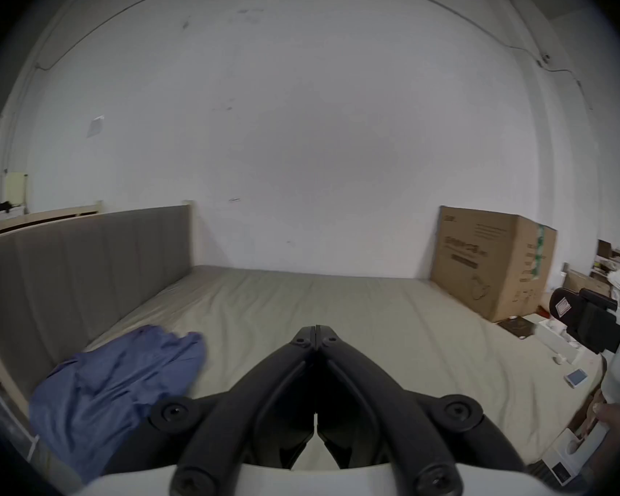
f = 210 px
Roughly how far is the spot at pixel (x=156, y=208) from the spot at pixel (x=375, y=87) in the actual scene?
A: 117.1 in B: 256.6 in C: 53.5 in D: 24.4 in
C
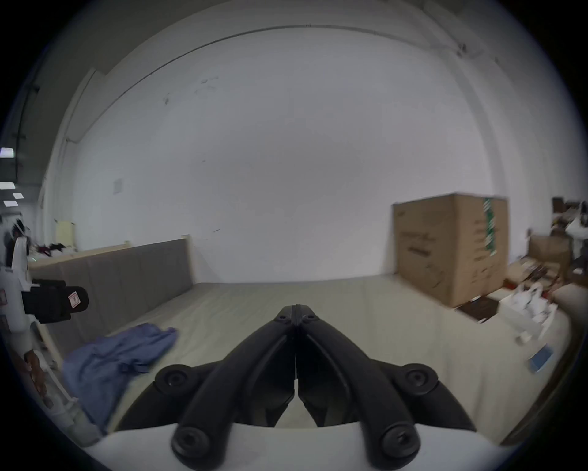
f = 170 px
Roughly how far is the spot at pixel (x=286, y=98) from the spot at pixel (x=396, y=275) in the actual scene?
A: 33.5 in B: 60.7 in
B
